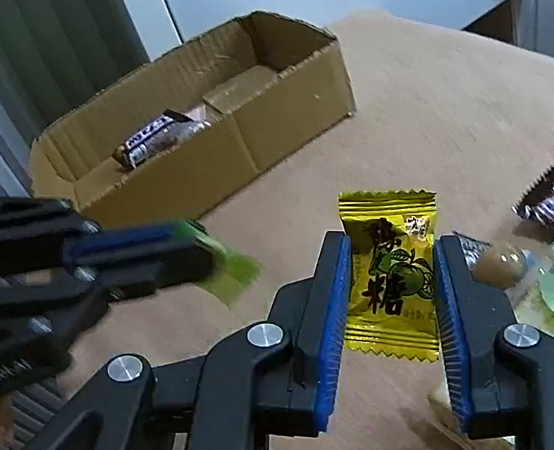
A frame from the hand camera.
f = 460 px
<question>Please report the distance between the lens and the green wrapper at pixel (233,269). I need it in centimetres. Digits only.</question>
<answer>17.5</answer>
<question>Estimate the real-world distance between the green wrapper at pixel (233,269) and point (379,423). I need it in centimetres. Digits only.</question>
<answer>9.6</answer>
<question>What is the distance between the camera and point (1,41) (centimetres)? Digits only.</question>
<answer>43.8</answer>
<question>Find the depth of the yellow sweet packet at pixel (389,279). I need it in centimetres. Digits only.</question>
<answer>12.4</answer>
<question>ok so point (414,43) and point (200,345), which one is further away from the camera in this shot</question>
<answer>point (414,43)</answer>
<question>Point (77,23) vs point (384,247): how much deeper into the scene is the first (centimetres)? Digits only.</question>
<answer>34.8</answer>
